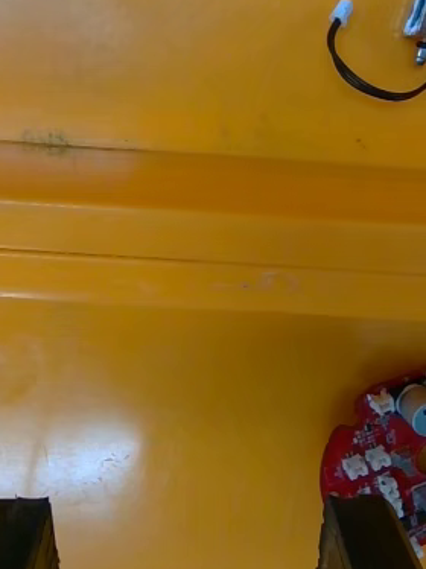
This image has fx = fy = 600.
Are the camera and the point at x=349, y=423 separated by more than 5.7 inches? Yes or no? Yes.
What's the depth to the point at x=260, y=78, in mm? I'd estimate 216 millimetres.
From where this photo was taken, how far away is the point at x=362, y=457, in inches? About 10.4 inches.
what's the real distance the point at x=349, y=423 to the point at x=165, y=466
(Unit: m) 0.085 metres or so.
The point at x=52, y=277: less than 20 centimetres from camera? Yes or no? Yes.
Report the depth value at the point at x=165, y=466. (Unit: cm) The depth is 27.9 centimetres.
